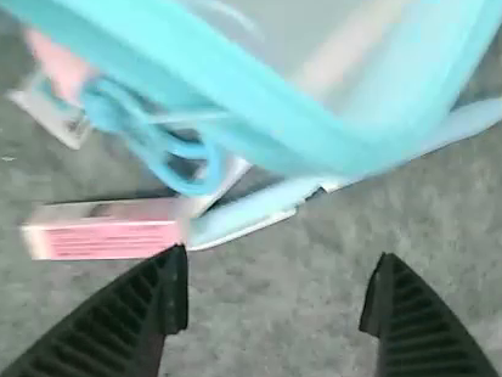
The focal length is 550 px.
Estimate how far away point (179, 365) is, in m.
0.246
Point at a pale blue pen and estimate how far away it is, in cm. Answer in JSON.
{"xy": [272, 203], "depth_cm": 20.7}
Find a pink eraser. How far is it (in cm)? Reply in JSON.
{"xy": [133, 228], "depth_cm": 20.6}
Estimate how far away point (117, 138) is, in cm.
20.6
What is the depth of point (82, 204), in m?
0.217
